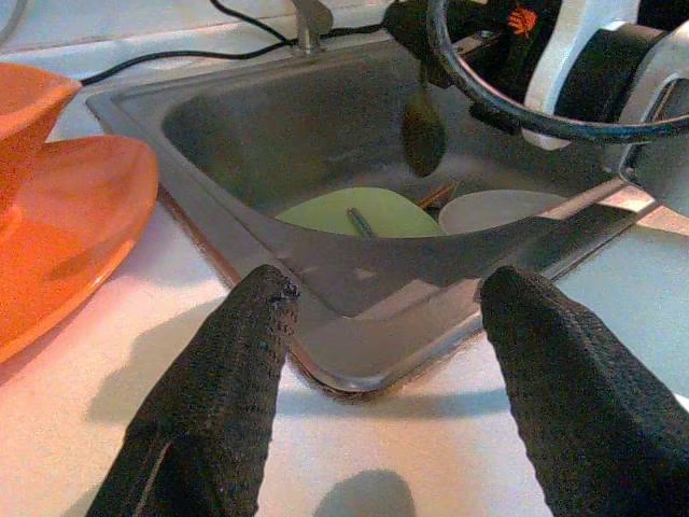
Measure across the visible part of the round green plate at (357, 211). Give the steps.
True span ≈ 16.9 cm
Edge pixels: (288, 209), (429, 214)
Apparent span = √((429 − 288)² + (214 − 209)²) = 141 px
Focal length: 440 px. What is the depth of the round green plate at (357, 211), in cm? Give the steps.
Distance = focal length × true span / apparent span = 440 × 16.9 / 141 = 52.7 cm
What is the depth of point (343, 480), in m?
0.12
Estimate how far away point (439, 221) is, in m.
0.47
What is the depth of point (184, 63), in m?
0.48
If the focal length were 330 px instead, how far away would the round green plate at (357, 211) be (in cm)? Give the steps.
Distance = focal length × true span / apparent span = 330 × 16.9 / 141 = 39.6 cm
